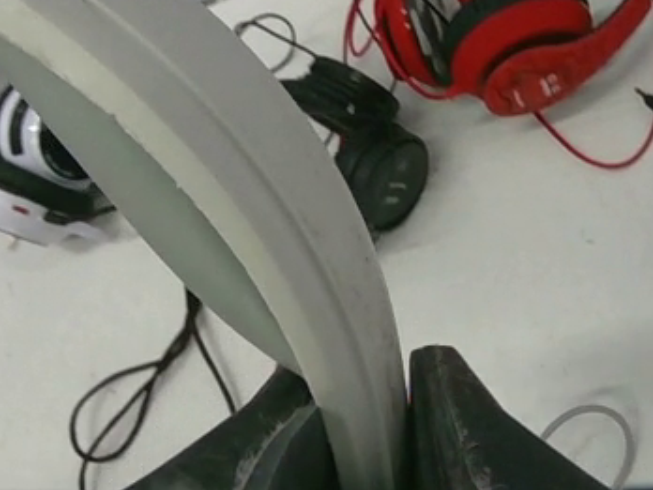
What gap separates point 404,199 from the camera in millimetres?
525

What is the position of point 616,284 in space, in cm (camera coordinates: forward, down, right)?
(46.1, 2.3, 16.9)

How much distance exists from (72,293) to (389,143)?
33.2cm

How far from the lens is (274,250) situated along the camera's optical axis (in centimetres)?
9.6

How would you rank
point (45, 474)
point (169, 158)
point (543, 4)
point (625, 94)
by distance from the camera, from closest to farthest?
point (169, 158)
point (543, 4)
point (625, 94)
point (45, 474)

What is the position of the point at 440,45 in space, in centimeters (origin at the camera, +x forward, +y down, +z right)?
(48.9, -12.0, 6.9)

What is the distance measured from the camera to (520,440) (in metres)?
0.093

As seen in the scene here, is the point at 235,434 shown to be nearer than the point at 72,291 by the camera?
Yes

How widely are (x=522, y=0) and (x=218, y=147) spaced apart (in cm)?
38.5

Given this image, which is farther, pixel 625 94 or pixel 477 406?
pixel 625 94

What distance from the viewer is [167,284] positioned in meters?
0.639

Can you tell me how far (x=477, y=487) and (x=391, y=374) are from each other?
3.4 cm

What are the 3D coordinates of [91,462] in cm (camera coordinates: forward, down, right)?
(63.7, 16.7, -17.9)

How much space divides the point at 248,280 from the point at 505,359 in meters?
0.408

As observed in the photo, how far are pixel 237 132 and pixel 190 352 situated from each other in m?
0.528

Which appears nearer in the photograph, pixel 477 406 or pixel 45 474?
pixel 477 406

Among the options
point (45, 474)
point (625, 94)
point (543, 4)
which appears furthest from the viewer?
point (45, 474)

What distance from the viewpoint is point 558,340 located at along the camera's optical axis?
47.1cm

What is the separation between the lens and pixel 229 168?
0.316 ft

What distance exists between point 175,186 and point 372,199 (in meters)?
0.412

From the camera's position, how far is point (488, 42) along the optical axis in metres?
0.451

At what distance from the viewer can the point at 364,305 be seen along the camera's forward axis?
0.109 metres

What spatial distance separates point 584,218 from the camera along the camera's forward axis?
18.88 inches
